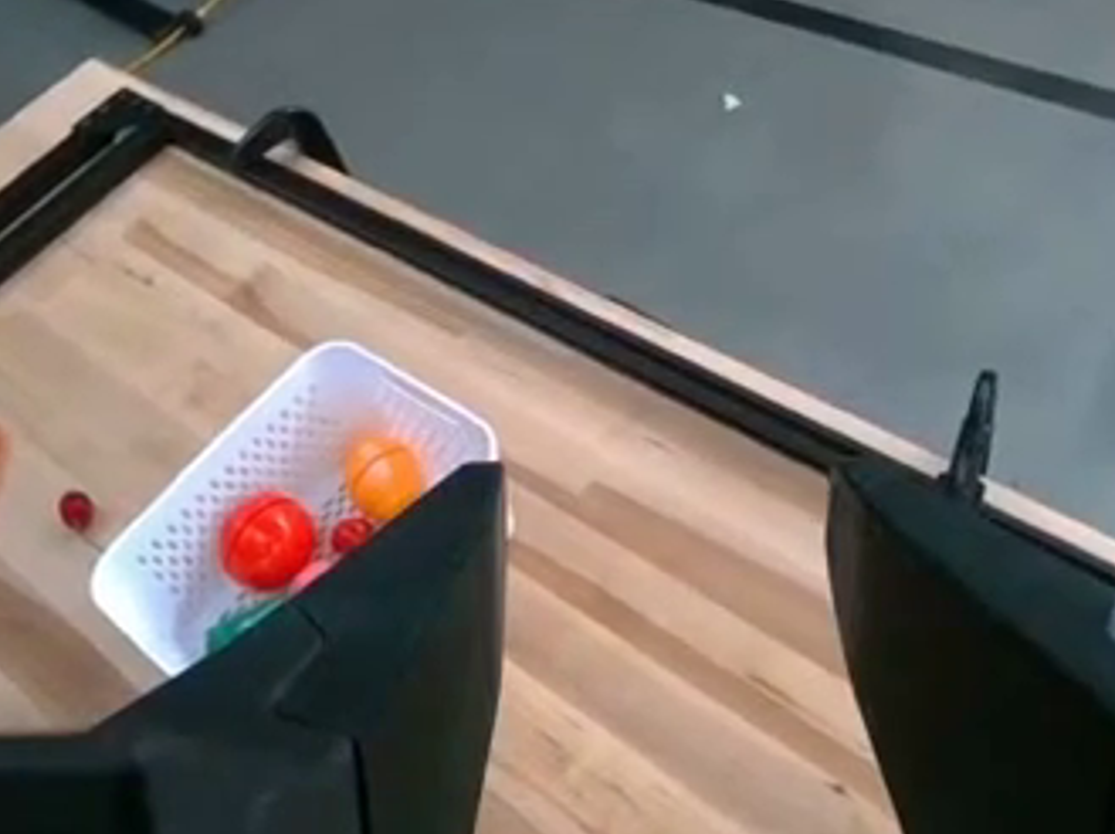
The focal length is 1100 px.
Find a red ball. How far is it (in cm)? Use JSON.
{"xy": [266, 550], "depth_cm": 61.3}
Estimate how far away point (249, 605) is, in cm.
63.9
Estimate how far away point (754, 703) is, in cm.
55.7
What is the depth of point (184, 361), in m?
0.777
